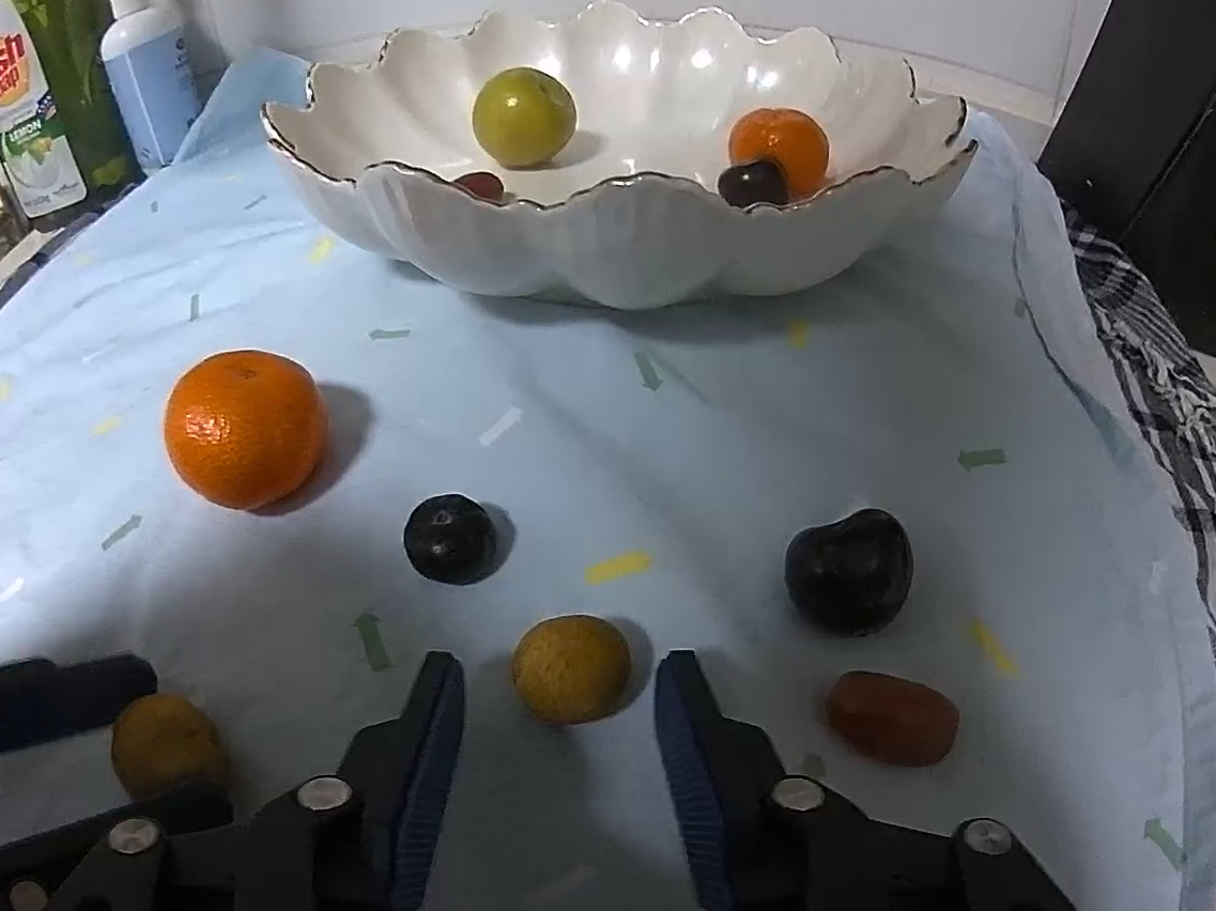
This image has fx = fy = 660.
Someone behind the camera is looking at the dark fruit at x=849, y=573. Which way should they turn their head to see the orange at x=243, y=418, right or left?
Answer:
left
Would the green fruit at x=523, y=114 take up more room on the table than the small speckled fruit at x=570, y=664?
Answer:
yes
If your eyes travel up the frame, which of the green fruit at x=523, y=114 or the dark fruit at x=849, y=573 is the final one they meet?
Answer:
the green fruit
Would the green fruit at x=523, y=114 need a longer hook than the dark fruit at x=849, y=573 to pull it in to the camera?
Answer:
yes
In a frame centered on the green fruit at x=523, y=114 with image x pointing right, is the x coordinate of the orange at x=243, y=418 negative or positive?
Answer:
negative
If y grows downward from the top of the photo, does the small speckled fruit at x=570, y=664 have a bigger y than the green fruit at x=523, y=114?
Answer:
yes
